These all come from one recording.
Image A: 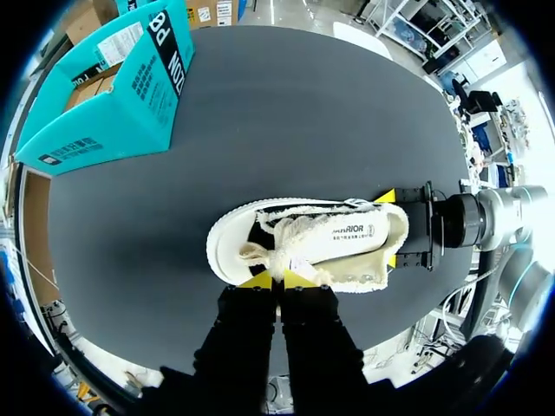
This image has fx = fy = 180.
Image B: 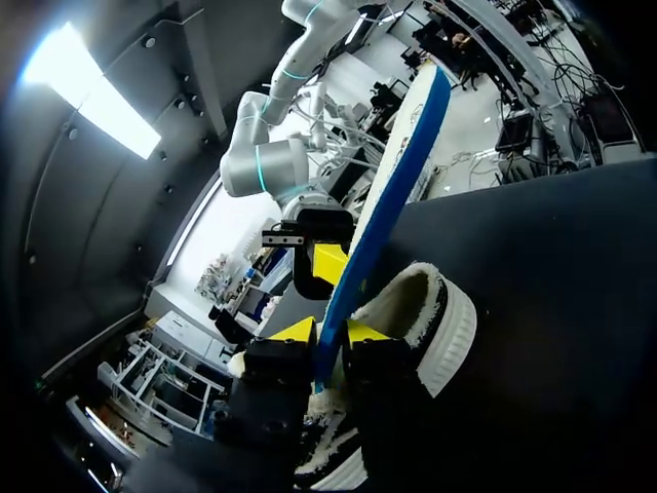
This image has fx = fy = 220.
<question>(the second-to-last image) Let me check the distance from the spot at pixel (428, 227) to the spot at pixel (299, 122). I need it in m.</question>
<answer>Roughly 0.253 m in a straight line.</answer>
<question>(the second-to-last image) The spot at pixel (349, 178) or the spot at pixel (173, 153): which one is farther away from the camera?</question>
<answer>I think the spot at pixel (349, 178).</answer>
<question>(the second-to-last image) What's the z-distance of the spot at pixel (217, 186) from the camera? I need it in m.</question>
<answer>Maybe 0.221 m.</answer>
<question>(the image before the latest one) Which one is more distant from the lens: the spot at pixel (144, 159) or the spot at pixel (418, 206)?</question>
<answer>That would be the spot at pixel (418, 206).</answer>
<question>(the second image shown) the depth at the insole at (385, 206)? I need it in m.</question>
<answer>The camera is 0.079 m from the insole at (385, 206).</answer>
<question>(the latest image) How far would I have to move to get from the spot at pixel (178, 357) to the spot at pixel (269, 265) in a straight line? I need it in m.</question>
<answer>About 2.602 m, straight-line.</answer>
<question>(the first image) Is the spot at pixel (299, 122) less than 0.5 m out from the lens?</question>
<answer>yep</answer>
